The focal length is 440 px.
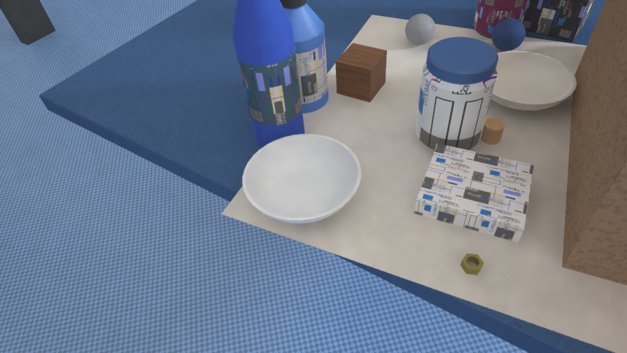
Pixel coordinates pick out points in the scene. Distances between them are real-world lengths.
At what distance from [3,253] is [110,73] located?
1.067 meters

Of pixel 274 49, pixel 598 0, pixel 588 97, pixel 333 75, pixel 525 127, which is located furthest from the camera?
pixel 598 0

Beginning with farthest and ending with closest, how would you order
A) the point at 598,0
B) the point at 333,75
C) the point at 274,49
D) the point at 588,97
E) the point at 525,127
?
the point at 598,0 → the point at 333,75 → the point at 525,127 → the point at 588,97 → the point at 274,49

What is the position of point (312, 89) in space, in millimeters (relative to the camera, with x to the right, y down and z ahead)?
(-1, -106, 535)

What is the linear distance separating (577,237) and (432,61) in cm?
20.2

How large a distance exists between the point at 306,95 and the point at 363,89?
0.073 metres

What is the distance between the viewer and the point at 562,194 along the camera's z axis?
0.439 meters

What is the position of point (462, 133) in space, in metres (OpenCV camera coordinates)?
(0.156, -0.045, 0.461)

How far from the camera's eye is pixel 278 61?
0.430m

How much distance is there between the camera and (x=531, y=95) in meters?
0.542

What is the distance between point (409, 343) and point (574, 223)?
809mm

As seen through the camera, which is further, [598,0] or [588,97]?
[598,0]

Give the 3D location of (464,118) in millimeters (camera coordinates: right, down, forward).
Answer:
(153, -59, 446)

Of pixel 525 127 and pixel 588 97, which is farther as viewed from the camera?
pixel 525 127

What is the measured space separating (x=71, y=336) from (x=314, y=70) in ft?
3.533

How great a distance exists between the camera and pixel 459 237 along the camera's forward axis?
1.353ft

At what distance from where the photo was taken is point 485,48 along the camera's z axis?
436 mm

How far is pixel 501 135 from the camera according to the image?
1.601 ft

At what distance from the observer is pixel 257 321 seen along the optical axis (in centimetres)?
116.6

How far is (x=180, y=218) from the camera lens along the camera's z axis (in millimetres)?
1432

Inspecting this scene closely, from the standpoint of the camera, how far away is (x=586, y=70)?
1.642ft

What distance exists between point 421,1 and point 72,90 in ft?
1.865
